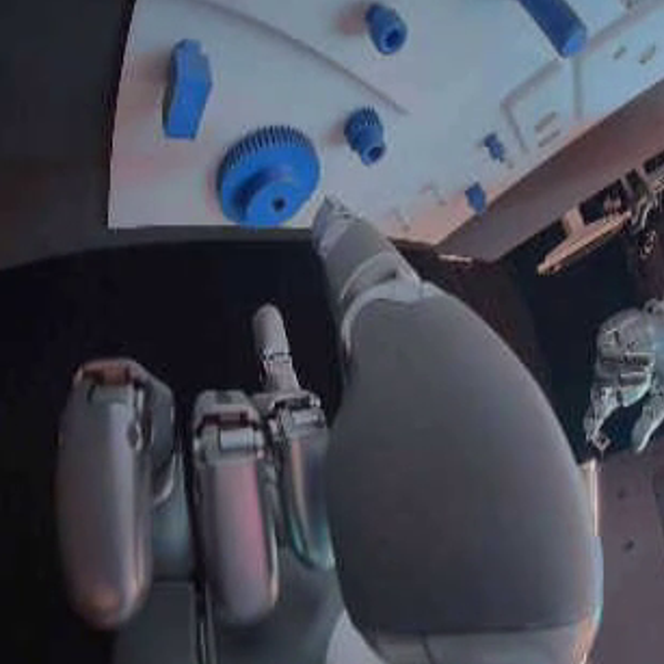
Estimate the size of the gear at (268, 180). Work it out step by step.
Actual size ≈ 4.6 cm
Opposite edges: (268, 128), (268, 226)
Apparent size = 226 - 128 = 98 px
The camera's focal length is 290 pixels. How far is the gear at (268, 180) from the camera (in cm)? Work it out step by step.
Depth = focal length × actual size / apparent size = 290 × 4.6 / 98 = 13.6 cm
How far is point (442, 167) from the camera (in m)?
0.229
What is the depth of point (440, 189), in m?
0.263
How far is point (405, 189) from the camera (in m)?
0.240
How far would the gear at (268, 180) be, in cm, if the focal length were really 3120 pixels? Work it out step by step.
Depth = focal length × actual size / apparent size = 3120 × 4.6 / 98 = 146.4 cm
